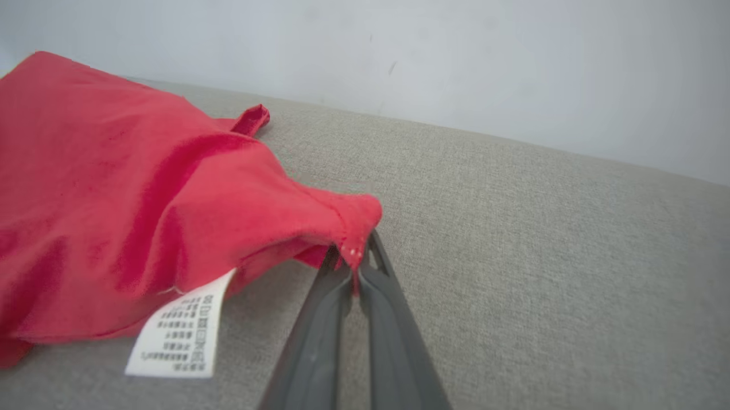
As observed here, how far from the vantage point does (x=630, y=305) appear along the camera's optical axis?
13.8 centimetres

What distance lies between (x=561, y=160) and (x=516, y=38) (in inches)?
7.45

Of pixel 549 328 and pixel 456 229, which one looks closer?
pixel 549 328

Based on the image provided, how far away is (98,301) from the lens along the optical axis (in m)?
0.102

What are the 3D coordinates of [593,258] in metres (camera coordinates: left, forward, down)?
(-0.134, 0.160, 0.031)

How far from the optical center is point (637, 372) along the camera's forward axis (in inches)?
4.46

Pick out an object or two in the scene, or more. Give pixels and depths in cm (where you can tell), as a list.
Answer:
- red garment (112, 217): 11.3 cm
- white label (179, 334)
- grey tabletop (543, 256): 16.2 cm

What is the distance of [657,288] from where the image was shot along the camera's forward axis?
0.145m

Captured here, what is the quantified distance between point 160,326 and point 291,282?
71 millimetres

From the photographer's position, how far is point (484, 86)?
1.289ft

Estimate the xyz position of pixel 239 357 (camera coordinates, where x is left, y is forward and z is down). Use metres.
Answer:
(0.057, 0.121, 0.069)

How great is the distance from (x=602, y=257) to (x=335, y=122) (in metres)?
0.252

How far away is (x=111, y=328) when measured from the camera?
0.349 ft

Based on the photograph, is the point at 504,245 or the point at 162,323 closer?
the point at 162,323

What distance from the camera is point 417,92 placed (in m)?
0.430

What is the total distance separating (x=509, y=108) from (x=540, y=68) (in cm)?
5.8

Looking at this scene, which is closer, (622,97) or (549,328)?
(549,328)

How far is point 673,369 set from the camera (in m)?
0.113
